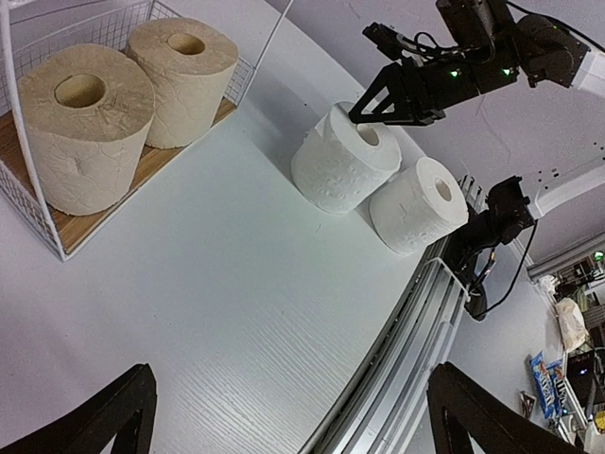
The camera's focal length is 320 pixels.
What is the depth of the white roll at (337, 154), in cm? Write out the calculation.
Physical span ≈ 10.7 cm
Opposite edges: (311, 130), (376, 189)
Apparent span = √((376 - 311)² + (189 - 130)²) = 88 px
Distance = focal length · physical span / apparent span = 320 · 10.7 / 88 = 38.9 cm
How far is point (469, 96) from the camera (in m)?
0.303
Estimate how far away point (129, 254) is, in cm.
27.7
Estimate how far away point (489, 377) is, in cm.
41.8
